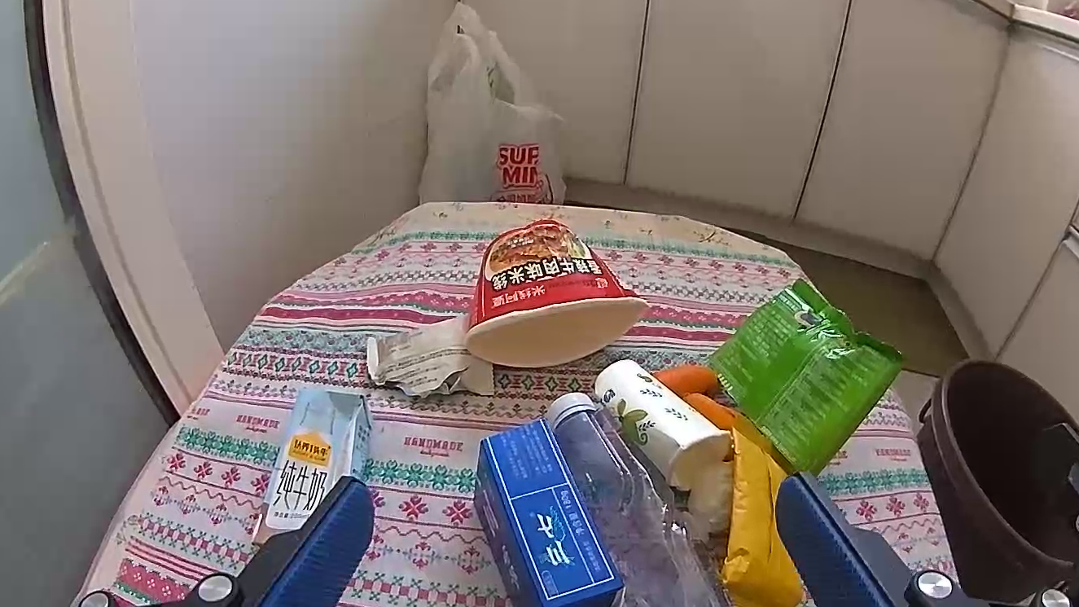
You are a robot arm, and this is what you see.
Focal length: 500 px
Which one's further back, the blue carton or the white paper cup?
the white paper cup
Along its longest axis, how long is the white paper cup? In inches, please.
3.4 in
